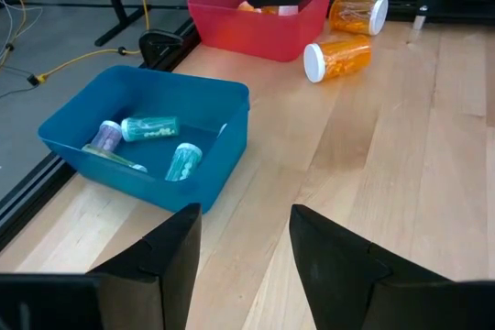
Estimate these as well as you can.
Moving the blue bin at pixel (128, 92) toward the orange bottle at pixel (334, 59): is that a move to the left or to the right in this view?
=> right
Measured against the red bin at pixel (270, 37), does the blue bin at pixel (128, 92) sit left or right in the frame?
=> left
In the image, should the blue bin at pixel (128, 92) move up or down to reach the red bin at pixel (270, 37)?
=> up
